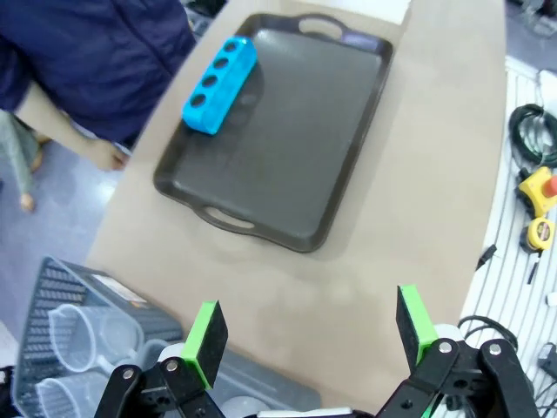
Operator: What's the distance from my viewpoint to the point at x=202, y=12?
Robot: About 164.1 centimeters
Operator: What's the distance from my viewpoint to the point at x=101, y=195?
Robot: About 161.6 centimeters
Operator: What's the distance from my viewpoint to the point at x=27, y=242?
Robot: About 166.0 centimeters
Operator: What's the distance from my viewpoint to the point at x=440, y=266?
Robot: About 40.4 centimeters
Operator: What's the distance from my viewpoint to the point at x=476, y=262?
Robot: About 39.6 centimeters
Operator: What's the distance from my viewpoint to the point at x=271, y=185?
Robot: About 46.6 centimeters
